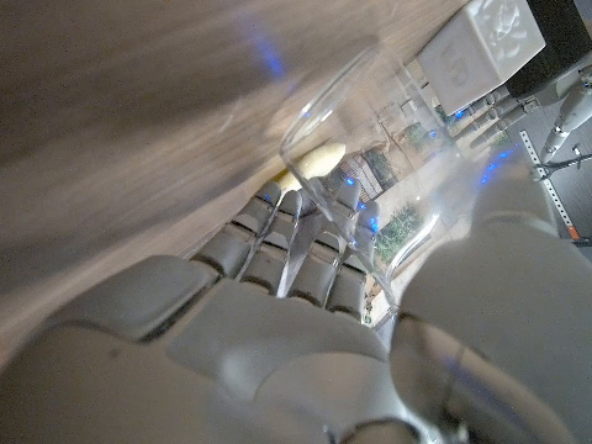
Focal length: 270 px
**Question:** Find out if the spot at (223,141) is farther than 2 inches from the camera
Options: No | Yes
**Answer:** Yes

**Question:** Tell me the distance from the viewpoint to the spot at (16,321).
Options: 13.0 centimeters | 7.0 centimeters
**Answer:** 13.0 centimeters

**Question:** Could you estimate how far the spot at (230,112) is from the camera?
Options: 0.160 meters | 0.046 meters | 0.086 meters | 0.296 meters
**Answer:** 0.086 meters

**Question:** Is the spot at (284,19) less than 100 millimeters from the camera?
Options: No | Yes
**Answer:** Yes

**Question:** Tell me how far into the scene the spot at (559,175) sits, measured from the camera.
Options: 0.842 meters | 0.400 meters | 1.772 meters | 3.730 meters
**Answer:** 1.772 meters

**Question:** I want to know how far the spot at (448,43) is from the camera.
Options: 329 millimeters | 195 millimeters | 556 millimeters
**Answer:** 195 millimeters

